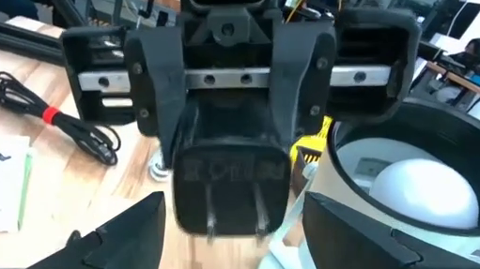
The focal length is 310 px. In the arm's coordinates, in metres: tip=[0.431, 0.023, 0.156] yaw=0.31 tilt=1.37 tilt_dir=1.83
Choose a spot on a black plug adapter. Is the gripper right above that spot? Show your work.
Black plug adapter: at (227, 180)
Going straight down, the gripper lands at: (241, 207)
Gap right in the picture ≈ -0.011 m
Gap up in the picture ≈ -0.010 m, after correcting for the viewing angle (in raw pixels, the point is above the landing spot)
Picture right, in the arm's axes = (cos(yaw), sin(yaw)) = (cos(0.31), sin(0.31)) = (0.952, 0.305)
Picture up, in the arm's axes = (-sin(yaw), cos(yaw)) = (-0.305, 0.952)
Move = gap right × picture right + gap up × picture up = -0.011 × (0.952, 0.305) + (-0.010) × (-0.305, 0.952) = (-0.007, -0.013) m
New position = tip + move = (0.431, 0.023) + (-0.007, -0.013) = (0.424, 0.010) m
Length of the move = √((-0.007)² + (-0.013)²) = 0.015 m
Lined up (within 0.02 m)? 0.015 < 0.02, so yes
